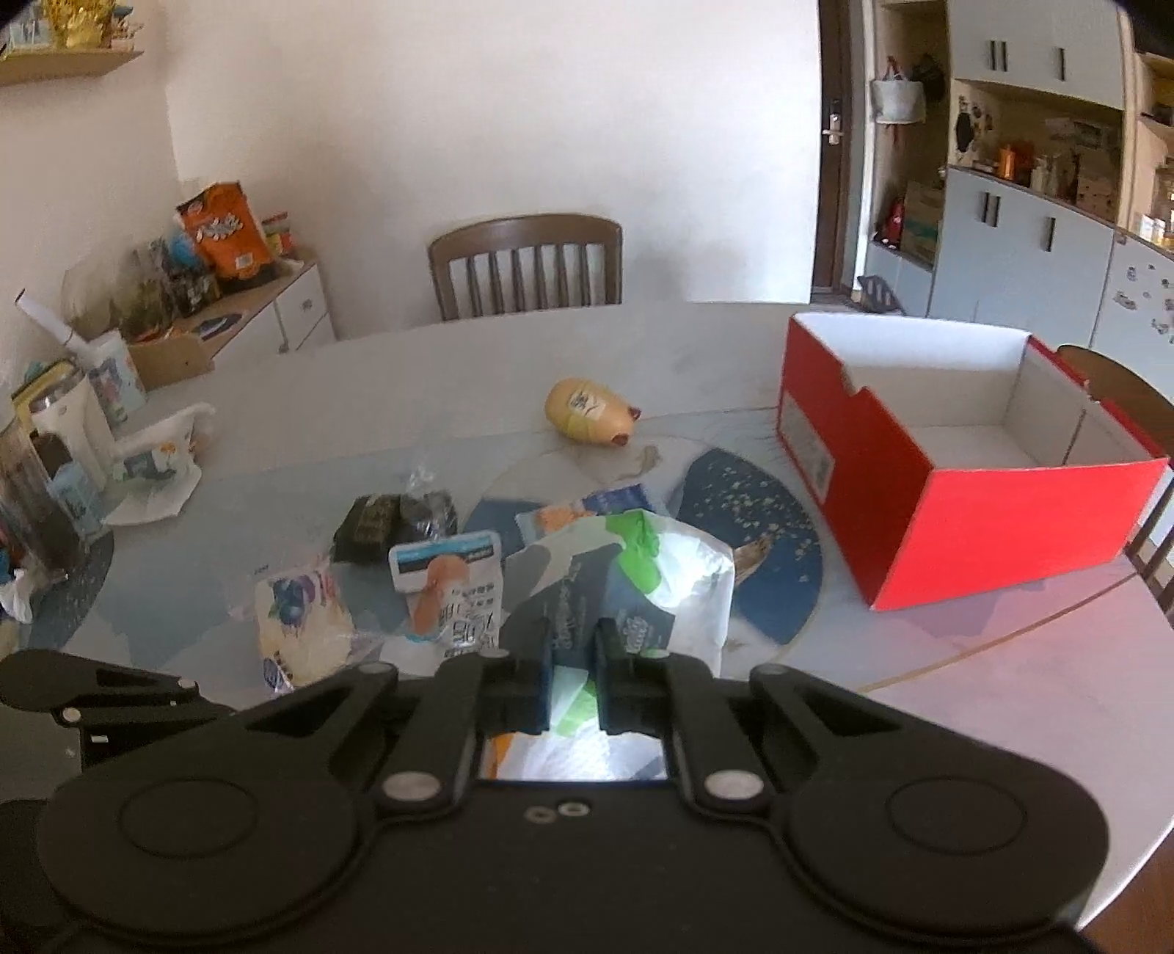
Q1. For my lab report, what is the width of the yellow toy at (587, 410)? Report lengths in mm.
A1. 50

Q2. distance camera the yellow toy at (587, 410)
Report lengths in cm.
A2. 41.7

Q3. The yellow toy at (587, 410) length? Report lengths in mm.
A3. 76

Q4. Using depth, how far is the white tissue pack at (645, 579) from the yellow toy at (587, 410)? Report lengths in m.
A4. 0.279

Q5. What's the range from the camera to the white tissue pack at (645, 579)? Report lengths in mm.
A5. 155

